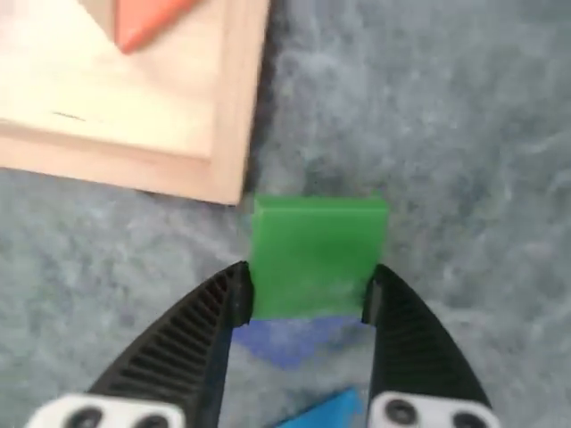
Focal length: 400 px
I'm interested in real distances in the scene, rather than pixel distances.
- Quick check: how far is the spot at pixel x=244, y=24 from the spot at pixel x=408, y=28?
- 0.046 m.
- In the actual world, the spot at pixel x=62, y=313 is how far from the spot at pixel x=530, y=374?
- 0.189 m.
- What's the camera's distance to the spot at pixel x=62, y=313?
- 0.158 m.
